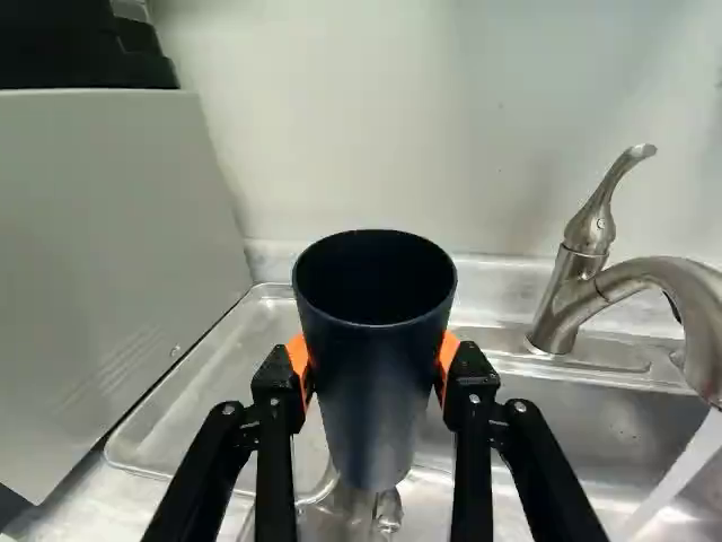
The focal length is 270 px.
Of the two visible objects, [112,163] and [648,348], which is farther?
[648,348]

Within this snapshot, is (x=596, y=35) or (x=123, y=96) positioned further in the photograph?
(x=596, y=35)

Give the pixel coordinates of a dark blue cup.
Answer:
(378,390)

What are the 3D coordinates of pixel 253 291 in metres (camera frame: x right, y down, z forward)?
(-0.213, 0.020, 0.487)

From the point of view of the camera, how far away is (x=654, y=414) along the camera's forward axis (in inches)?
13.49

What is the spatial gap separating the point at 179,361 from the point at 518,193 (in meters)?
0.518

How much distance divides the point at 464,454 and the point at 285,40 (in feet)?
1.561

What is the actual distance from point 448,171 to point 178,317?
415 millimetres

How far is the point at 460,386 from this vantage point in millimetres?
123

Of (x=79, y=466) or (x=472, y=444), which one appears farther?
(x=79, y=466)

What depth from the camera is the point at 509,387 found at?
0.369 m

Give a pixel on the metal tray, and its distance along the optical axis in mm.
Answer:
(186, 412), 317 mm

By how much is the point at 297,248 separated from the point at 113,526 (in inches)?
15.32

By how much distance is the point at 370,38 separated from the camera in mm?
331

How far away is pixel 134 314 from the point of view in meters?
0.285

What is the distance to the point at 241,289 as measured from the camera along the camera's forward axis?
18.21 inches

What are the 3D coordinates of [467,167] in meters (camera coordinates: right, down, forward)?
(0.137, -0.161, 0.385)

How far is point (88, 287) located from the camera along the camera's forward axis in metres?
0.242

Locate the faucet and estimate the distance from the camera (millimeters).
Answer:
(649,272), 213 millimeters

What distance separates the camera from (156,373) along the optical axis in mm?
315
